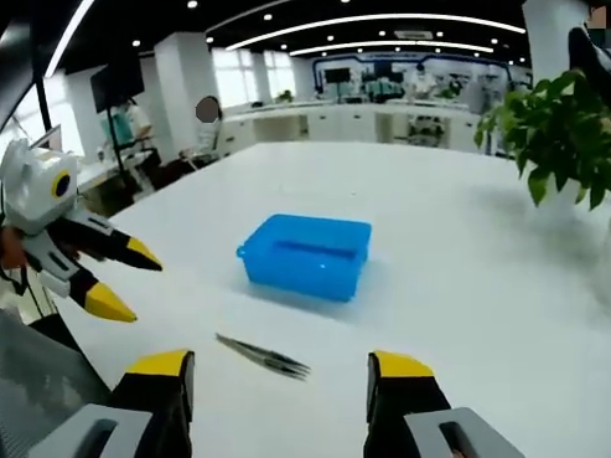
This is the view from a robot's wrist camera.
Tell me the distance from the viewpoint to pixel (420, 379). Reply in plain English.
0.073 m.
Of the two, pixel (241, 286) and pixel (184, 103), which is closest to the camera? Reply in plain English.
Pixel (241, 286), it seems.
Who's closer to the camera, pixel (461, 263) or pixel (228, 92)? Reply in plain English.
That would be pixel (461, 263).
